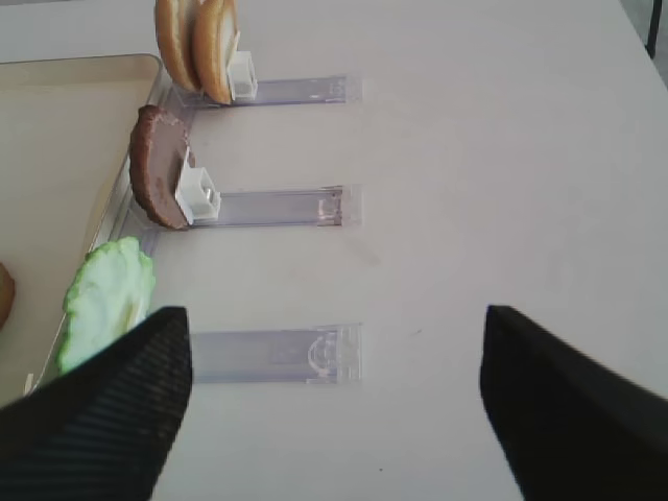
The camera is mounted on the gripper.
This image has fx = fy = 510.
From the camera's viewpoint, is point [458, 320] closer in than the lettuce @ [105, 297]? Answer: No.
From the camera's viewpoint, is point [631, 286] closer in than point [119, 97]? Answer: Yes.
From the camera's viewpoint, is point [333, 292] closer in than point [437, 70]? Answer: Yes.
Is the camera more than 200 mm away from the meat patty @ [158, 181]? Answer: Yes.
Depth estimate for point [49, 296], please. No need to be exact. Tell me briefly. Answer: Around 382 mm.
